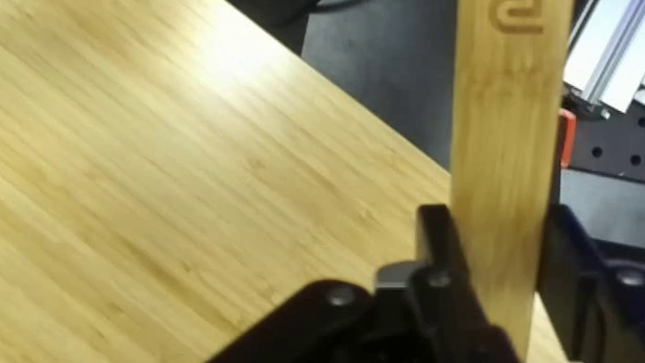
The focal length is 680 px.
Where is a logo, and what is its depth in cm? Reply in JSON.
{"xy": [514, 9], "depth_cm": 13.9}
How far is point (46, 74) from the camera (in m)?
0.36
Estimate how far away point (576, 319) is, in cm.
14.7
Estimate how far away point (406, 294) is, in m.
0.12
